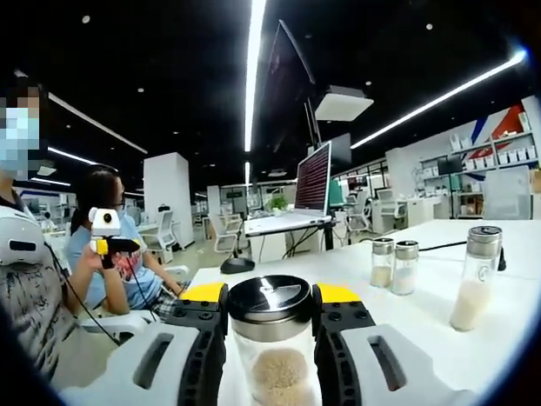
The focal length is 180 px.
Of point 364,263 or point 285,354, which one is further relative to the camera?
point 364,263

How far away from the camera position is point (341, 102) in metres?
2.61

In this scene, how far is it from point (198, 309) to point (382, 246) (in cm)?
31.6

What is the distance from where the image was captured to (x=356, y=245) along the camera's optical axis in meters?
0.61

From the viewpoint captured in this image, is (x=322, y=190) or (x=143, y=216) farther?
(x=143, y=216)

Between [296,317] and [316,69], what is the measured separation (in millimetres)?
3038

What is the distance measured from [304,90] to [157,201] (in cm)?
454.1

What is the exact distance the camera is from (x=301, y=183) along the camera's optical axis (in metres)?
0.81

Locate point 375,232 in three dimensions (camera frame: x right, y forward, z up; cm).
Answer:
(229.3, 351.2, -65.0)

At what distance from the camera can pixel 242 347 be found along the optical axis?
0.09 meters

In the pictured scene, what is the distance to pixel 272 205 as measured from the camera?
3272 millimetres

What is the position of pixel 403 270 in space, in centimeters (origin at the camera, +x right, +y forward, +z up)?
(21.6, 22.6, -11.1)

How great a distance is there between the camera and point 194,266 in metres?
2.79

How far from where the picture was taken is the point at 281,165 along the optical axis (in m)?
5.43

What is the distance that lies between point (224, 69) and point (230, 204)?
4059 millimetres

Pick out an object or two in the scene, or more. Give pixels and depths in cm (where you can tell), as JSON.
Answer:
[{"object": "open laptop", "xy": [309, 189], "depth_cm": 69.1}, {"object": "taller glass shaker", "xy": [476, 277]}, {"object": "seasoning bottle", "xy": [272, 342], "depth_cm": 8.0}]

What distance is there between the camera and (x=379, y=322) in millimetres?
178

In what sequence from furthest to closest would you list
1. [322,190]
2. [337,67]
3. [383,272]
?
[337,67] > [322,190] > [383,272]
